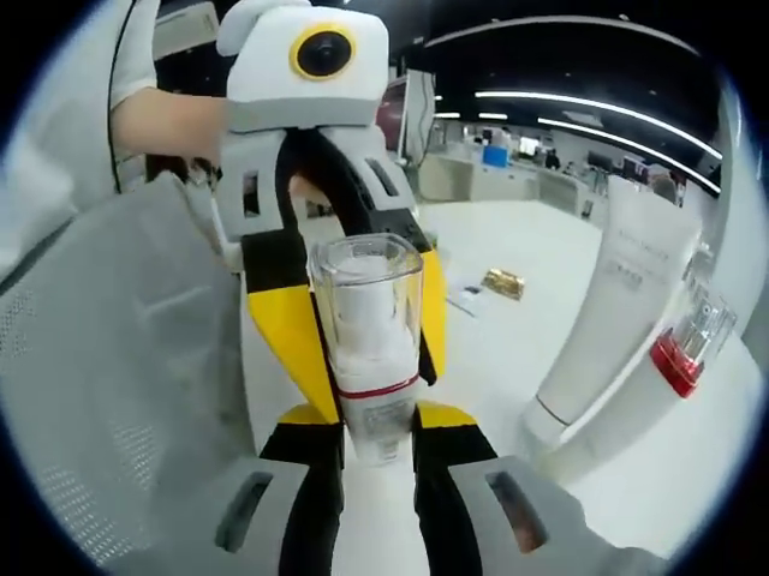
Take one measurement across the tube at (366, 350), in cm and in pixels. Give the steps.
True size ≈ 2.8 cm
Endpoints: (329, 358), (418, 339)
Size in the image = √((418 - 329)² + (358 - 339)²) = 91 px
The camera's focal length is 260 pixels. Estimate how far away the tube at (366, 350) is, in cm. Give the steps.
Distance from the camera = focal length × true size / size in the image = 260 × 2.8 / 91 = 8.0 cm
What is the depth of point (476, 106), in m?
3.994
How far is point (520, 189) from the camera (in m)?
2.130
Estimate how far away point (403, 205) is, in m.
0.108
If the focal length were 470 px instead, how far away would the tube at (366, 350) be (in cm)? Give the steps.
Distance from the camera = focal length × true size / size in the image = 470 × 2.8 / 91 = 14.5 cm
